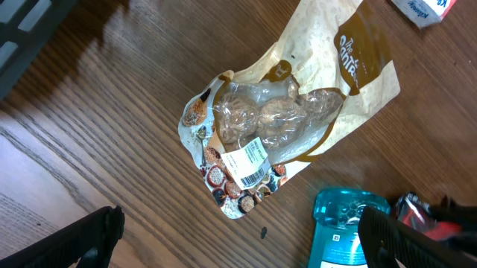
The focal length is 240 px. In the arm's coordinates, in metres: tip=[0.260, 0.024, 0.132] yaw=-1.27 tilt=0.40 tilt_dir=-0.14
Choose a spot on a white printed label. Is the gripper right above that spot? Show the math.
White printed label: pixel (246, 161)
Where the gripper would land: (214, 159)
Gap right in the picture ≈ 0.028 m
Gap up in the picture ≈ -0.001 m
Picture right, in the arm's axes = (cos(yaw), sin(yaw)) = (cos(-1.27), sin(-1.27)) = (0.296, -0.955)
Picture up, in the arm's axes = (-sin(yaw), cos(yaw)) = (0.955, 0.296)
Move = gap right * picture right + gap up * picture up = 0.028 * (0.296, -0.955) + (-0.001) * (0.955, 0.296) = (0.007, -0.027) m
New position = tip + move = (0.260, 0.024) + (0.007, -0.027) = (0.267, -0.003) m
Distance to move = sqrt(0.007^2 + (-0.027)^2) = 0.028 m
Lined up (within 0.02 m)? 0.028 >= 0.02, so no
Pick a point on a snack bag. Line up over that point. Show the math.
Snack bag: pixel (273, 112)
Where the gripper would land: (214, 159)
Gap right in the picture ≈ 0.051 m
Gap up in the picture ≈ 0.043 m
Picture right, in the arm's axes = (cos(yaw), sin(yaw)) = (cos(-1.27), sin(-1.27)) = (0.296, -0.955)
Picture up, in the arm's axes = (-sin(yaw), cos(yaw)) = (0.955, 0.296)
Move = gap right * picture right + gap up * picture up = 0.051 * (0.296, -0.955) + 0.043 * (0.955, 0.296) = (0.056, -0.036) m
New position = tip + move = (0.260, 0.024) + (0.056, -0.036) = (0.316, -0.012) m
Distance to move = sqrt(0.056^2 + (-0.036)^2) = 0.067 m
Lined up before moving (within 0.02 m)? 0.067 >= 0.02, so no
